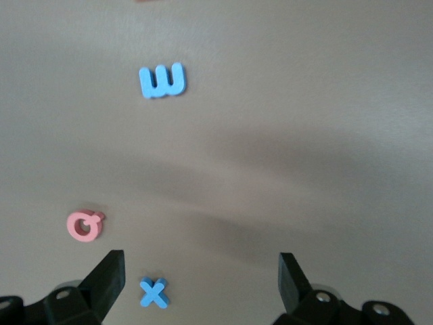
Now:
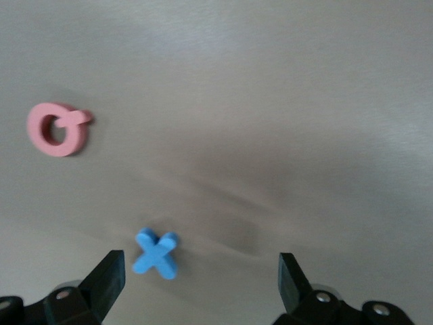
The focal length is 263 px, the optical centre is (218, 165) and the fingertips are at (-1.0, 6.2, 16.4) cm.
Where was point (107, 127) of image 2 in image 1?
[114, 220]
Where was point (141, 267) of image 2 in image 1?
[145, 303]
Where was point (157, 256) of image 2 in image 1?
[155, 294]
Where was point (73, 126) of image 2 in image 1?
[94, 223]
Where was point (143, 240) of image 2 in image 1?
[145, 285]
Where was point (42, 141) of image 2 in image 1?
[76, 234]
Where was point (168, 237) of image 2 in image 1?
[160, 282]
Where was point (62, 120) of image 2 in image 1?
[87, 221]
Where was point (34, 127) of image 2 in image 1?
[71, 227]
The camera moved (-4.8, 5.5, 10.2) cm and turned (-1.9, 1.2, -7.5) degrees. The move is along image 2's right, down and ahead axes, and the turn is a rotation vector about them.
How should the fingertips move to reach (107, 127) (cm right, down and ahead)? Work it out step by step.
In image 1: (114, 220)
Lens distortion: small
Corrected for the turn = (114, 220) rotated by (1.9, -1.2, 7.5) degrees = (102, 197)
Disparity in y = 197 - 127 = 70 px
Pixels from centre = 197 - 165 = 32 px
Depth = (focal length * move down - pixels from centre * move ahead) / disparity = (263 * 5.5 - 32 * 10.2) / 70 = (1446.5 - 326.4) / 70 = 1120.1 / 70 = 16.0 cm
Right of the camera = (x - centre x) * depth / focal length = (107 - 218) * 16.0 / 263 = -6.8 cm
Down from the camera = (y - centre y) * depth / focal length = (127 - 165) * 16.0 / 263 = -2.3 cm
From the fingertips = (right, down, depth) - fingertips = (-6.8, -2.3, 16.0) - (-1.0, 6.2, 16.4) = (-5.8, -8.5, -0.4) cm
Would closing now pinch that exact spot? no
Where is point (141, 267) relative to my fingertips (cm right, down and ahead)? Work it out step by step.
In image 1: (145, 303)
Lens distortion: small, but the shift is too small to rely on once the turn is undone
Depth: about 17.3 cm
Right of the camera = (x - centre x) * depth / focal length = (141 - 218) * 17.3 / 263 = -5.1 cm
Down from the camera = (y - centre y) * depth / focal length = (267 - 165) * 17.3 / 263 = 6.7 cm
From the fingertips = (right, down, depth) - fingertips = (-5.1, 6.7, 17.3) - (-1.0, 6.2, 16.4) = (-4.1, 0.5, 0.9) cm
Would closing now pinch that exact spot? maybe
